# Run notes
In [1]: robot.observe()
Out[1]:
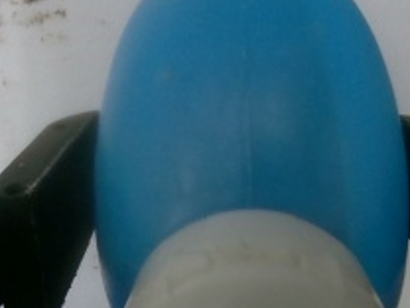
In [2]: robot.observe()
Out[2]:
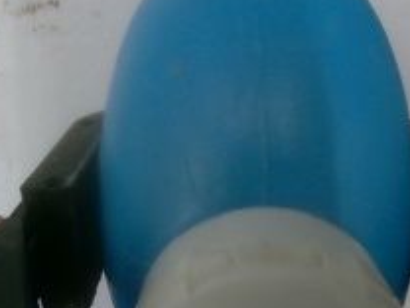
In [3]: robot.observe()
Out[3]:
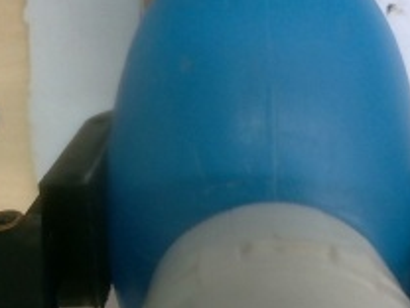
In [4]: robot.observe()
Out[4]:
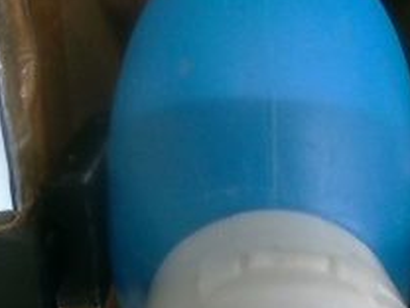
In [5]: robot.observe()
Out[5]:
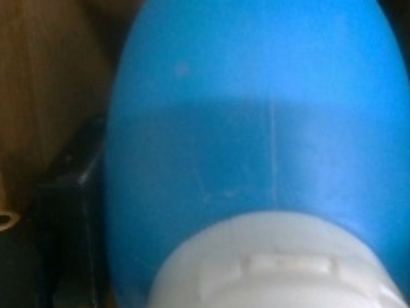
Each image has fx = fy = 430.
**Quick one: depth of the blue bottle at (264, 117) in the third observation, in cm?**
approx. 7 cm

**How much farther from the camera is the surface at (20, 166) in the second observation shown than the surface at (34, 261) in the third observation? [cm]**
18 cm

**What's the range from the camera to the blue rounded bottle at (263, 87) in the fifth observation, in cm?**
approx. 7 cm

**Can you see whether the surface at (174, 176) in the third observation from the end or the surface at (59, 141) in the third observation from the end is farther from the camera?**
the surface at (59, 141) in the third observation from the end

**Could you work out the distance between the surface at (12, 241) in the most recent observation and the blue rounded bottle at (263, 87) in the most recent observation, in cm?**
approx. 5 cm

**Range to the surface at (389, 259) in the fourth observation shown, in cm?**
approx. 7 cm

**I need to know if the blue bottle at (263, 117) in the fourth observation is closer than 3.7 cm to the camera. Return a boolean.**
false

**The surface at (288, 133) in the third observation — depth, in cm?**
approx. 7 cm

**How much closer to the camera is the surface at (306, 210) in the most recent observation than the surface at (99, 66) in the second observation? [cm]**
15 cm

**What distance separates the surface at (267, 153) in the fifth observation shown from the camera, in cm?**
approx. 7 cm

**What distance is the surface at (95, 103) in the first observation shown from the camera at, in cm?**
approx. 23 cm

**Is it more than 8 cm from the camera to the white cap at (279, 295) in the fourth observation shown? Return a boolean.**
false

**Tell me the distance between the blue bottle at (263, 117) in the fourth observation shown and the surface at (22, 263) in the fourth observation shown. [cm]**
approx. 4 cm

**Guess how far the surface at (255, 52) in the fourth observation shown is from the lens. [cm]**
approx. 7 cm

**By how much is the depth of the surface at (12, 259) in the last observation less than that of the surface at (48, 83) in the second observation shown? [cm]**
16 cm

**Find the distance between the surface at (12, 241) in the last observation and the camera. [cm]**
approx. 7 cm

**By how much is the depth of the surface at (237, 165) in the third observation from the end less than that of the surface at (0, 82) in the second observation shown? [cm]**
16 cm

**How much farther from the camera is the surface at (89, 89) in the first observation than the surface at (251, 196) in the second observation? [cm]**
16 cm

